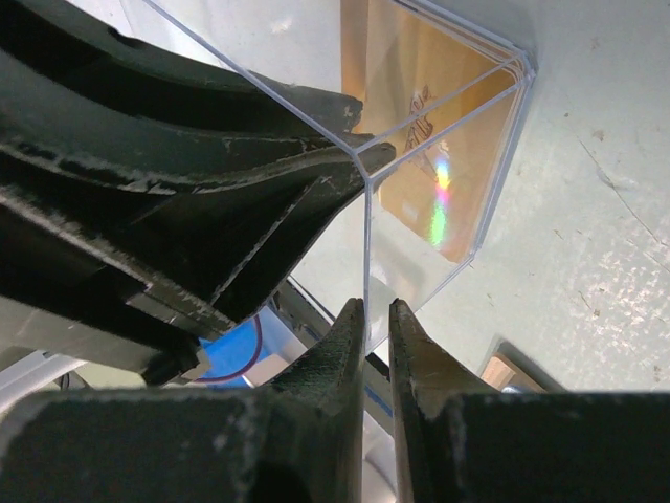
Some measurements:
Q: How far is the spot at <575, 49> located from the spot at <66, 198>?
A: 11.3 cm B: 17.9 cm
A: A
Q: How far is the spot at <139, 302> located from the spot at <341, 235>?
A: 9.4 cm B: 17.8 cm
A: B
Q: How far is the spot at <186, 221> located from the spot at <130, 143>?
A: 5.9 cm B: 3.6 cm
A: B
Q: How much more distant from the viewpoint is the spot at <341, 235> than the spot at <139, 302>?
A: 16.9 cm B: 33.9 cm
A: A
